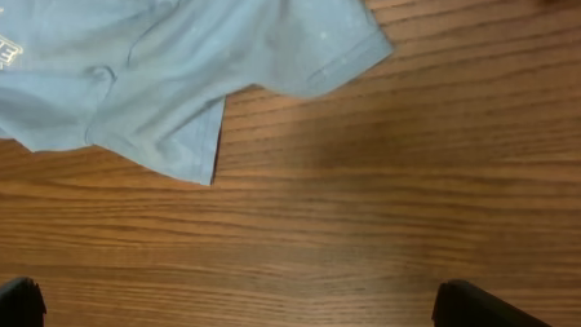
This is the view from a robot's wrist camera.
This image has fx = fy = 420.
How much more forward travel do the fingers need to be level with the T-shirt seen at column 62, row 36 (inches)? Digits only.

9.4

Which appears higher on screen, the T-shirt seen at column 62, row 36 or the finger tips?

the T-shirt seen at column 62, row 36

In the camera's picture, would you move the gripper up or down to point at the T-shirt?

up

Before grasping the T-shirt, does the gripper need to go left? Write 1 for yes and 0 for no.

1

